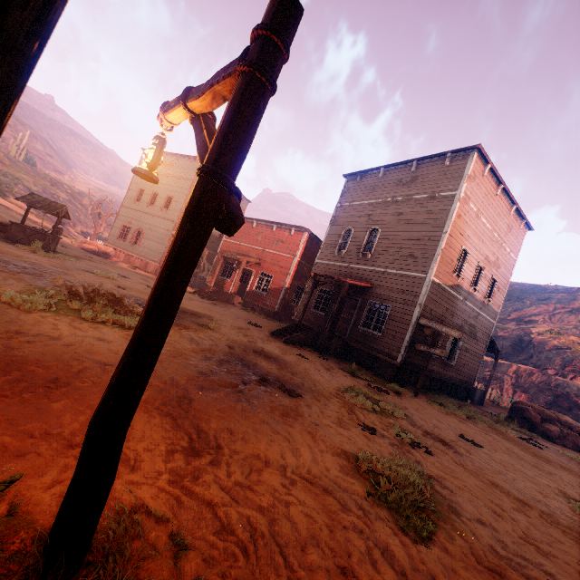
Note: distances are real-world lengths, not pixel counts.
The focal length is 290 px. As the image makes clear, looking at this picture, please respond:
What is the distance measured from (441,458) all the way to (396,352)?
7.26 m

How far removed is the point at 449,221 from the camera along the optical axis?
1278 centimetres

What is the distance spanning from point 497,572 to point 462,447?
16.2 feet

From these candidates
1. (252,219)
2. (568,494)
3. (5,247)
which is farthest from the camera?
(252,219)

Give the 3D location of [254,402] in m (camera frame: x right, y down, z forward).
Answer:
(-0.60, 1.89, 4.85)

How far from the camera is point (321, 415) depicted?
216 inches

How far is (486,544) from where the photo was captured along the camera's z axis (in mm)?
3305

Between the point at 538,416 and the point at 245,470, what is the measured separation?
57.0ft

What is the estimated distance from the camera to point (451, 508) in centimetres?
379

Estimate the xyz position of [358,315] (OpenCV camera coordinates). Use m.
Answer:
(3.54, 1.34, 15.01)

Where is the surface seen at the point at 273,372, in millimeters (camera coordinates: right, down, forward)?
(-425, 2078, 7348)

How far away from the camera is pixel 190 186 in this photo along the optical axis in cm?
2566

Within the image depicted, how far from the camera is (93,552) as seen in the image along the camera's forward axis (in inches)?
66.2

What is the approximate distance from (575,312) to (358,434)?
166 feet

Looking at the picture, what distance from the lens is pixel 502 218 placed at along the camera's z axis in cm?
1553

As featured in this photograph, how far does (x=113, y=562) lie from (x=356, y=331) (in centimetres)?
1394

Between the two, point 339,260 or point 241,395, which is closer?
point 241,395

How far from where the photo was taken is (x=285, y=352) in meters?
10.4

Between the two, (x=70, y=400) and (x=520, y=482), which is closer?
(x=70, y=400)

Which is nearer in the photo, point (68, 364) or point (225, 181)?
point (225, 181)

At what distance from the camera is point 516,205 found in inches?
617

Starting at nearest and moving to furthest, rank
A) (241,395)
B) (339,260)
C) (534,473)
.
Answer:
1. (241,395)
2. (534,473)
3. (339,260)

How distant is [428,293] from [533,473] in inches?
280
